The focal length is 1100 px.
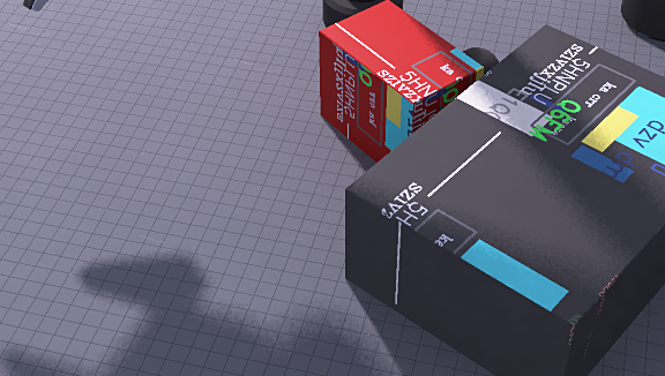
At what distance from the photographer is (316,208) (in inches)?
32.27

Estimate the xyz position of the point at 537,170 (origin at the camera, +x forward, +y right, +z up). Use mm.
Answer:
(718, 134, 12)

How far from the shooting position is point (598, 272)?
0.655 meters

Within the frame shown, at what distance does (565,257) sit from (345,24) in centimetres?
27.6

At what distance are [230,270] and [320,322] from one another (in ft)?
0.259

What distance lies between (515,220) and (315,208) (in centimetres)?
18.4

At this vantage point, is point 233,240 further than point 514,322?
Yes

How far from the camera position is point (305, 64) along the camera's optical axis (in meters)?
0.944

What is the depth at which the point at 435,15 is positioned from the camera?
994mm

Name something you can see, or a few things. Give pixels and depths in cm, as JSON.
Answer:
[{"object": "box", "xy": [387, 76], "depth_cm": 79.4}]

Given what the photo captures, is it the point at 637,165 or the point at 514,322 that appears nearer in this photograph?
the point at 514,322

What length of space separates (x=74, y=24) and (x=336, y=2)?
0.787 feet

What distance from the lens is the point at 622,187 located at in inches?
27.81

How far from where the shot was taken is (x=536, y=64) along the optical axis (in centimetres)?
79.9

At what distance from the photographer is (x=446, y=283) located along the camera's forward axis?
0.690 meters

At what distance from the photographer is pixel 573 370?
26.49 inches

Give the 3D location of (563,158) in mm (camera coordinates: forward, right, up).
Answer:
(726, 153, 19)
